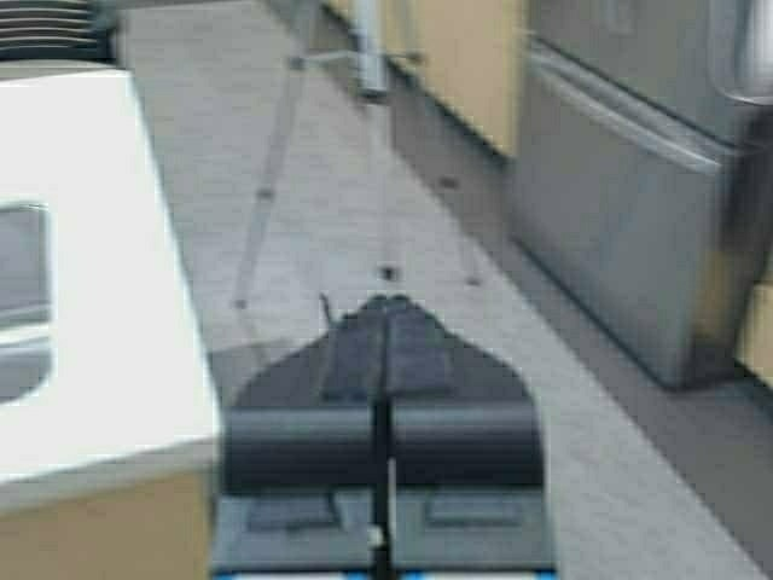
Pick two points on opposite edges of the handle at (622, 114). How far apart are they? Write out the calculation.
Physical span ≈ 8.9 cm
Edge pixels: (613, 131), (632, 98)
Span in pixels = √((632 - 613)² + (131 - 98)²) = 38 px
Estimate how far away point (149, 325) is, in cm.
75.3
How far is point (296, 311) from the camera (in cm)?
214.8
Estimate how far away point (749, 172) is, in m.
1.611
